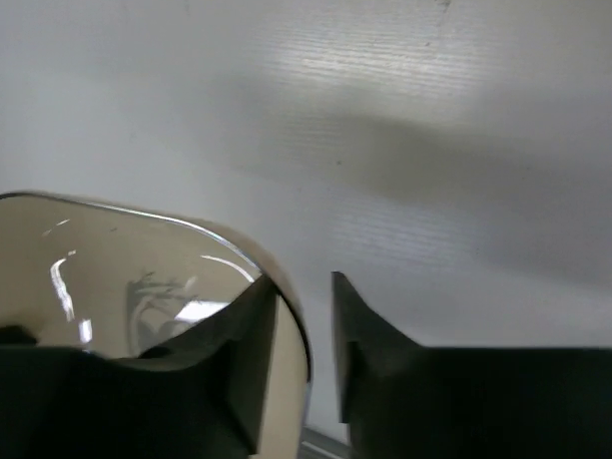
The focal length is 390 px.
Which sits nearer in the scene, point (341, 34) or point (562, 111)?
point (562, 111)

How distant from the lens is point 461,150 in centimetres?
23.5

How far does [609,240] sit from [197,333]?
0.767ft

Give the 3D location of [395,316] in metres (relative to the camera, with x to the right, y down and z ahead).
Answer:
(0.069, 0.067, 0.302)

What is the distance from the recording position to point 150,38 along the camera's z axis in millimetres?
311

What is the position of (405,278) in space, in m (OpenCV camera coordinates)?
(0.072, 0.035, 0.285)

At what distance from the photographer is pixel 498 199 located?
235mm

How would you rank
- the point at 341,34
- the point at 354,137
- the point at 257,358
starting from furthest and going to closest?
the point at 354,137 → the point at 341,34 → the point at 257,358

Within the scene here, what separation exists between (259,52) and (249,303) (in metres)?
0.218

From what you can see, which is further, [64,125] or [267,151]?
[64,125]

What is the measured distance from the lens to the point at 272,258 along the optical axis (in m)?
0.337

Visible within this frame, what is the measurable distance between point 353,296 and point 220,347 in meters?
0.046

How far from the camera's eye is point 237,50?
11.00 inches

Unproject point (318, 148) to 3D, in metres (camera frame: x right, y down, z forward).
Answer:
(0.009, -0.057, 0.279)

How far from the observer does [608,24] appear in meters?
0.182

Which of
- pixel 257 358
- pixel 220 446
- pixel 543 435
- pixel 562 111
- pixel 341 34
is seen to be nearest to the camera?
pixel 543 435

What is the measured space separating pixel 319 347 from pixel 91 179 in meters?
0.289

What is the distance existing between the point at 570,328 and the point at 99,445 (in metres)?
0.281

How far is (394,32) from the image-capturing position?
22.8 centimetres

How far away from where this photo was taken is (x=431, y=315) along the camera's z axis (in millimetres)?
286

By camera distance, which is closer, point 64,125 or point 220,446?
point 220,446

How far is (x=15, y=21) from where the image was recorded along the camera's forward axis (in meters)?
0.376

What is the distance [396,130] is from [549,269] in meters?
0.128
